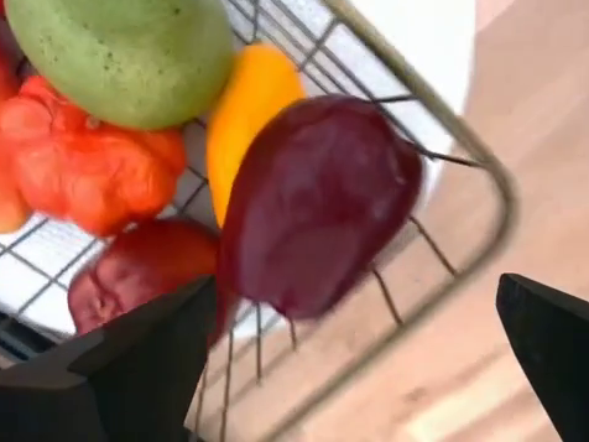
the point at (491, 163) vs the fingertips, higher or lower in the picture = higher
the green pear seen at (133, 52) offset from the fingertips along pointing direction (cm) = 4.4
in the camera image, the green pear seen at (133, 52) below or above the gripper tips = above
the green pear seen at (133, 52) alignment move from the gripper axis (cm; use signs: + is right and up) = -7.1, 6.3
